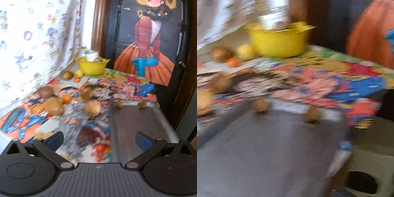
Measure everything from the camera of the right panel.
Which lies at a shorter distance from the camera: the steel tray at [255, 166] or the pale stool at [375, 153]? the steel tray
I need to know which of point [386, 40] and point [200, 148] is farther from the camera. point [386, 40]
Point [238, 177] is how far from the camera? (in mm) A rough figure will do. 281 millimetres
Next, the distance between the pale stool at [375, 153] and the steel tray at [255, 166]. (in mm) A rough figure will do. 636 millimetres
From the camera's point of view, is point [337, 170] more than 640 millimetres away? no
